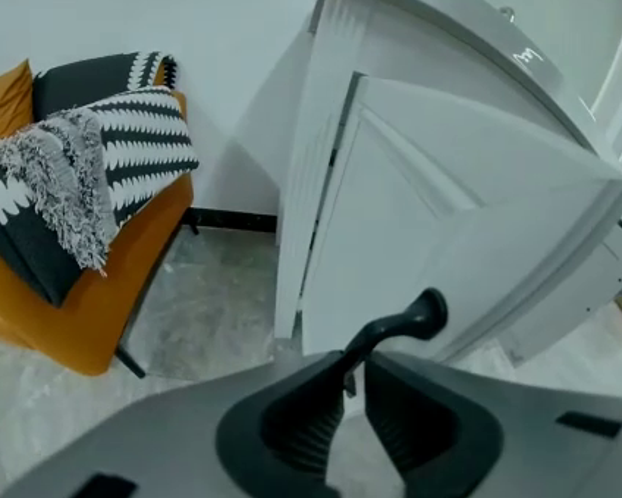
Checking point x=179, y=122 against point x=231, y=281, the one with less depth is point x=179, y=122.
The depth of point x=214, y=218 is ninety-six centimetres.
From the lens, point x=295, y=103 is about sixty-four centimetres away.
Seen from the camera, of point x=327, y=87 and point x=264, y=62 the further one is point x=264, y=62.
